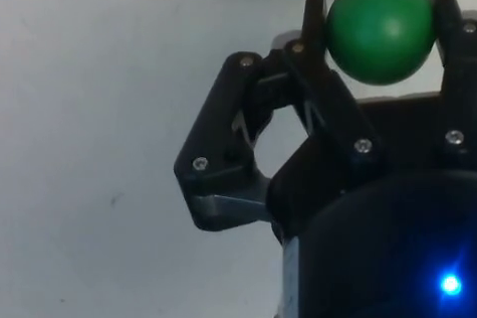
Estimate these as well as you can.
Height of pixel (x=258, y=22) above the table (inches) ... 0.0
